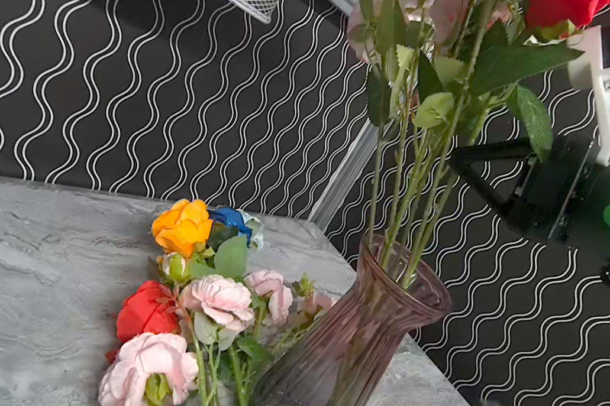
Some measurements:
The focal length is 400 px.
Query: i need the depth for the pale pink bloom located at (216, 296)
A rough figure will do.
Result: 14 inches
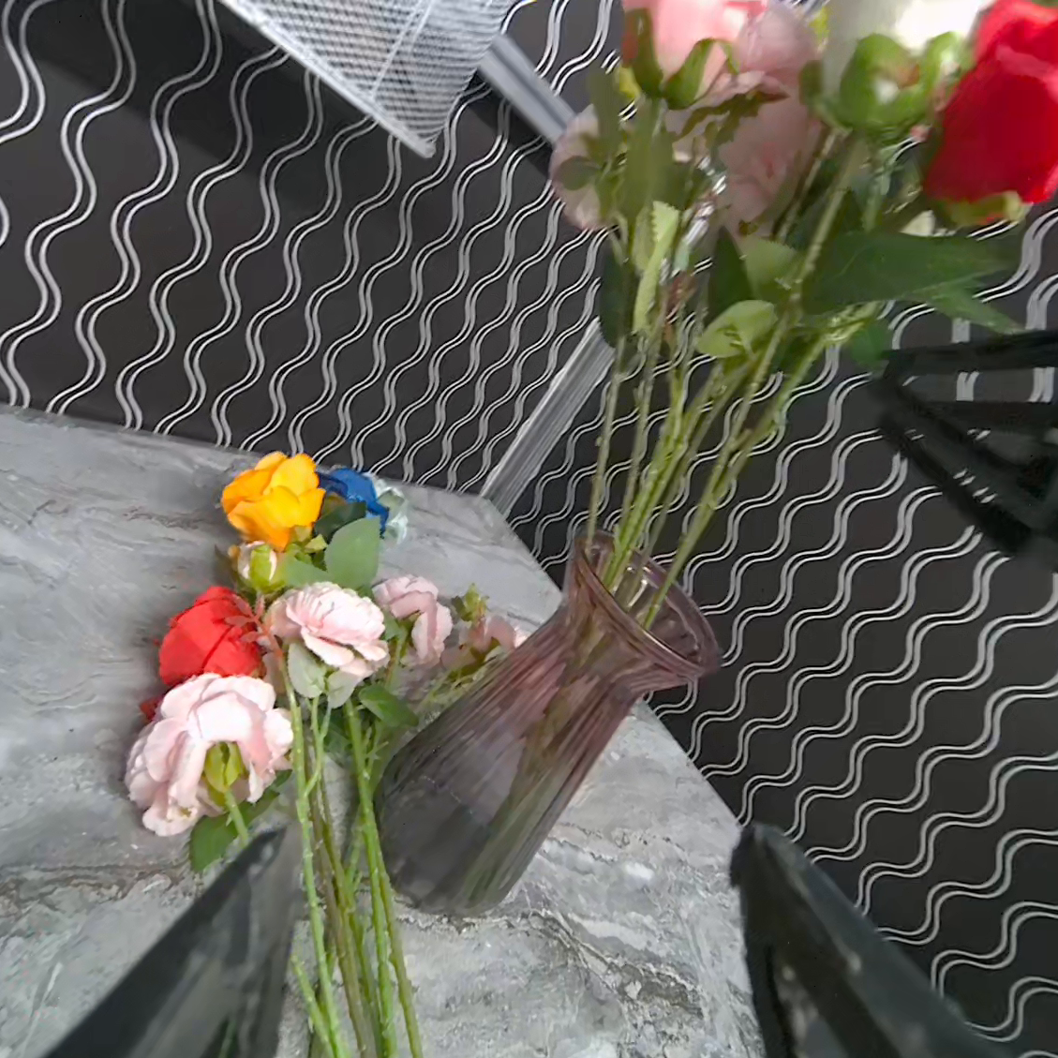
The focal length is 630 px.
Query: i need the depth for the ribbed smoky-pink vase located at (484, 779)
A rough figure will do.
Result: 13 inches
